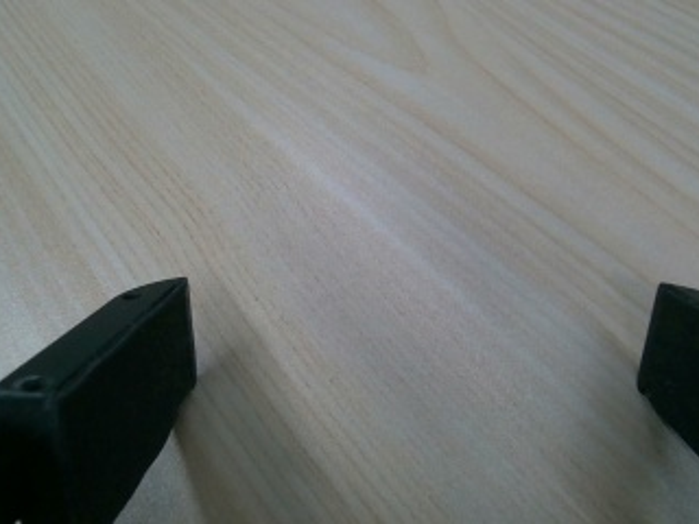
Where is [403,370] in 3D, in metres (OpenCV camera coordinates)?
(0.011, 0.023, 0.099)

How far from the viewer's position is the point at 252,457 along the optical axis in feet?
0.303

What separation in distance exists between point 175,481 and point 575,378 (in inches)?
3.22

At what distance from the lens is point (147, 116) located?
13.4 centimetres

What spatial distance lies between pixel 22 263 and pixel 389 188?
90 mm

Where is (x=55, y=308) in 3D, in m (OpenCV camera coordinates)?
(-0.066, 0.011, 0.109)

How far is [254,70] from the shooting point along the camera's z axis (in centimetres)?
14.1

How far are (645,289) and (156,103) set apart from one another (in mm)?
136

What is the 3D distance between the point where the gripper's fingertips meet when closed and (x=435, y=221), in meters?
0.020

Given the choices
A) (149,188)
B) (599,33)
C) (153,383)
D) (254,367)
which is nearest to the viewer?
(153,383)

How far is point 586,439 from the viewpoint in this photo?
91mm

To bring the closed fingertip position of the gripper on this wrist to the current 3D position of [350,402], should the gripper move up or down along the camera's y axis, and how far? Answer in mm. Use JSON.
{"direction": "down", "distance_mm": 20}

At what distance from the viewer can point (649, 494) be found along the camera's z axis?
8.6 cm

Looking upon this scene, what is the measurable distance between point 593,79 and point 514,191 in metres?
0.049

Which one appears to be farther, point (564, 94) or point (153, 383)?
point (564, 94)

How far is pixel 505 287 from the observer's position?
106 millimetres

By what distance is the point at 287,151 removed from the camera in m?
0.126

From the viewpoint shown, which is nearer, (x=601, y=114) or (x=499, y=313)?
(x=499, y=313)

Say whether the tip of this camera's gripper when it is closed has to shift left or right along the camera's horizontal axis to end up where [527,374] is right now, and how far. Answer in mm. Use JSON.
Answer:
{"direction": "right", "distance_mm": 24}

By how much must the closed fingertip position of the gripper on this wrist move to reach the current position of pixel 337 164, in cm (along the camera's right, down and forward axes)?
(-1.6, -3.4, 1.2)

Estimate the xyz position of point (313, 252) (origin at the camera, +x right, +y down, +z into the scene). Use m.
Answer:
(-0.008, -0.002, 0.112)

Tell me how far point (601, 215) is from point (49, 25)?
0.577 feet

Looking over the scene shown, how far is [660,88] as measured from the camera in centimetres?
13.2

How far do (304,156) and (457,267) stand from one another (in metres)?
0.050

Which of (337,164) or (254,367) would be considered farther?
(337,164)

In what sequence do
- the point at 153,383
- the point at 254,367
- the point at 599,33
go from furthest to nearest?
1. the point at 599,33
2. the point at 254,367
3. the point at 153,383

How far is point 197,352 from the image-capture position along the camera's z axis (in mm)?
102
